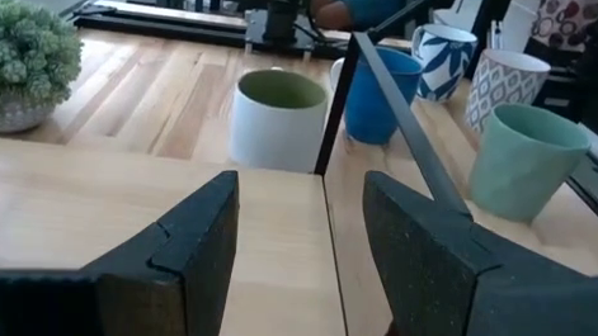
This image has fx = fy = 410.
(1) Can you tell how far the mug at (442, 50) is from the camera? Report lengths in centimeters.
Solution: 60.5
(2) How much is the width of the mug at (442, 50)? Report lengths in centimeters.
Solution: 8.0
